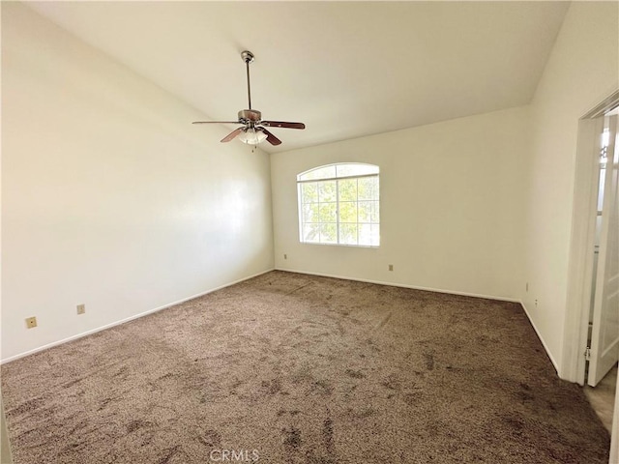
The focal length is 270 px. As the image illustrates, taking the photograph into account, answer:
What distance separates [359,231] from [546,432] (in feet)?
11.8

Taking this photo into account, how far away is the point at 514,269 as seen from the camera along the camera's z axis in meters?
3.68

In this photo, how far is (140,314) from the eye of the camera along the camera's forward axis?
12.1 ft

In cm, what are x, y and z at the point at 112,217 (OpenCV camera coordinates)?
(-248, -18, 339)

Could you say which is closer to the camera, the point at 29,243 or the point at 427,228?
the point at 29,243

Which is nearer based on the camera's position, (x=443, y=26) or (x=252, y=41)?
(x=443, y=26)

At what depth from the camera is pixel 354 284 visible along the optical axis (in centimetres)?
479

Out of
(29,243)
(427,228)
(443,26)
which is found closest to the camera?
(443,26)

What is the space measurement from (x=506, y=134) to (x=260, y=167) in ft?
13.6

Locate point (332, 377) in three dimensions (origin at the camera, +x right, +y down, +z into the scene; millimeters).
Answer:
(189, 1211, 2244)

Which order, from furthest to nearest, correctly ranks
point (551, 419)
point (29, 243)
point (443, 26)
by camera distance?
point (29, 243)
point (443, 26)
point (551, 419)

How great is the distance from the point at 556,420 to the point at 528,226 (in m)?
2.36

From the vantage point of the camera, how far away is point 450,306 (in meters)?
3.64

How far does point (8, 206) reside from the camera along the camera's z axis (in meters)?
2.64

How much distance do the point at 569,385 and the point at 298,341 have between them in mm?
2242

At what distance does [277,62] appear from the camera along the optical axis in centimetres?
305

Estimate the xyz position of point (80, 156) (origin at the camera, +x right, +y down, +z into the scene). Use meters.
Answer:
(-2.64, -0.88, 3.12)

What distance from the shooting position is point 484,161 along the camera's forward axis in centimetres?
374

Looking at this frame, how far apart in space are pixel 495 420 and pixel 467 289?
2.58m

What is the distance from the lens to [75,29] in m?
2.98

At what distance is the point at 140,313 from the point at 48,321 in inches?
36.8

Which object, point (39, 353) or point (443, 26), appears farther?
point (39, 353)

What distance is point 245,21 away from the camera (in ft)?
8.55
